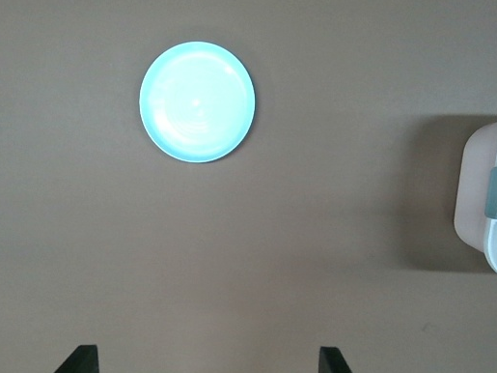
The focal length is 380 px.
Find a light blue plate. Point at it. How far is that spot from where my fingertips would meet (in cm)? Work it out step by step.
Where the fingertips would meet: pixel (208, 368), depth ≈ 16.4 cm
Light blue plate: pixel (197, 91), depth ≈ 60.0 cm
Ahead = object depth - fingertip depth = 60.0 - 16.4 = 43.6 cm
Right of the fingertips ≈ -4.5 cm
Down from the fingertips ≈ -27.9 cm
Distance = sqrt(ahead^2 + right^2 + down^2) = sqrt(43.6^2 + (-4.5)^2 + (-27.9)^2) = 52.0 cm
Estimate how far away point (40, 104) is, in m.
0.625
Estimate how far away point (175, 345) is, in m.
0.692
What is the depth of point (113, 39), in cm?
59.9
